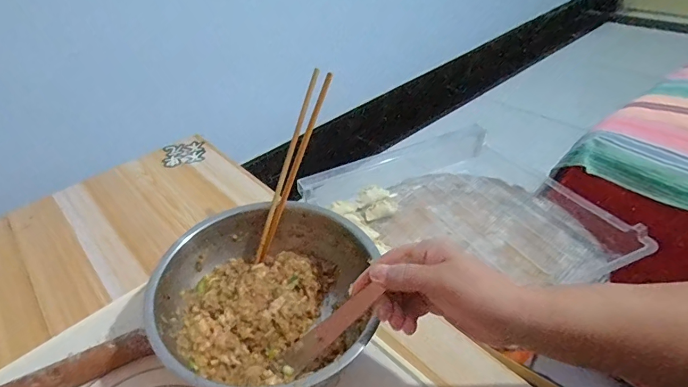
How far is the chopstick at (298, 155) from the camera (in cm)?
49.3
